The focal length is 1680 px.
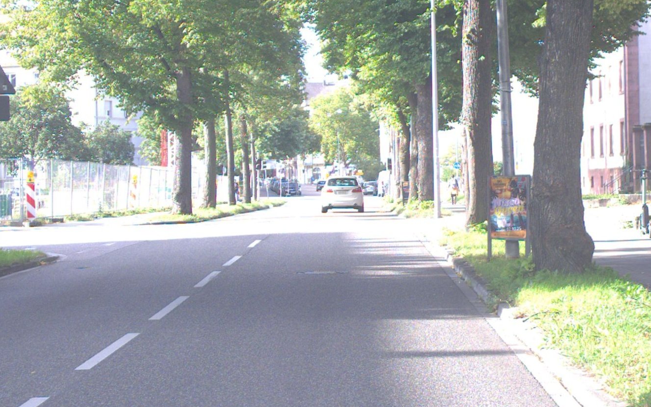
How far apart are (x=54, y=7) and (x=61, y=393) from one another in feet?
157

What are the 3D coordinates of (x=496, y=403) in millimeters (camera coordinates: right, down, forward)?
(1098, 1278, 10812)

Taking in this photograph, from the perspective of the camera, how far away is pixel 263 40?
67836mm

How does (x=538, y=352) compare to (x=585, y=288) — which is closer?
(x=538, y=352)

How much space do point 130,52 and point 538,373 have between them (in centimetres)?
4660

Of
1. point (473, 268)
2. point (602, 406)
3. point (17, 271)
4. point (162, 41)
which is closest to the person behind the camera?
point (602, 406)

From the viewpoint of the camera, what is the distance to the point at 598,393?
420 inches

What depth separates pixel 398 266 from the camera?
2530 cm

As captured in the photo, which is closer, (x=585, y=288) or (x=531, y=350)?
(x=531, y=350)

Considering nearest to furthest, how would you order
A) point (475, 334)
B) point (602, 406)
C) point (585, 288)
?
point (602, 406) → point (475, 334) → point (585, 288)

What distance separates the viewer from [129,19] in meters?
58.0

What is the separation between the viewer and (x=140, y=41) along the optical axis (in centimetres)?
5695

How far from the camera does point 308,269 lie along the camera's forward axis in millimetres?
24938

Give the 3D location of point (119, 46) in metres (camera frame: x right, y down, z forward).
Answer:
(-7.04, -5.33, 57.75)

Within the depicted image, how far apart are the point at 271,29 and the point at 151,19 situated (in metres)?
11.1

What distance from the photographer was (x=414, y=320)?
17.1 metres

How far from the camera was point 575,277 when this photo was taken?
1758 cm

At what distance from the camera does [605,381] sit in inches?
435

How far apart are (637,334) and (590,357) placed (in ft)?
4.88

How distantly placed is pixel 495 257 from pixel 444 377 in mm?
12455

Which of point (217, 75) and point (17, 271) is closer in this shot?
point (17, 271)

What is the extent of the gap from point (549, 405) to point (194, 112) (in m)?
48.2

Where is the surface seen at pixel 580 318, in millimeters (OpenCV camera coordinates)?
(2232, 998, 14686)
